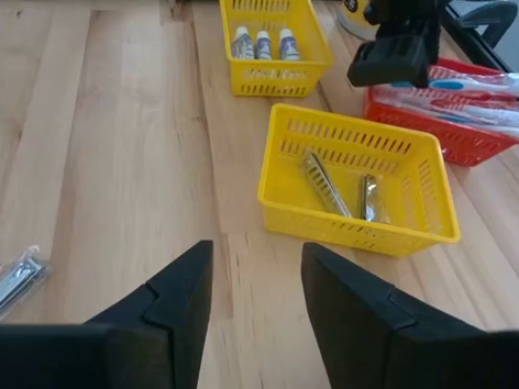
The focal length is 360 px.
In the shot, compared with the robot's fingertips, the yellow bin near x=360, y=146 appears higher.
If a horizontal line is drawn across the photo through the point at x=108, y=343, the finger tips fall above it.
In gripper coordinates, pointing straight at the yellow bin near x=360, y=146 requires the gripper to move down.
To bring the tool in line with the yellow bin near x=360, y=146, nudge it right.
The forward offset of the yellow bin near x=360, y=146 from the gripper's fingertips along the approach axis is 23.8 cm.
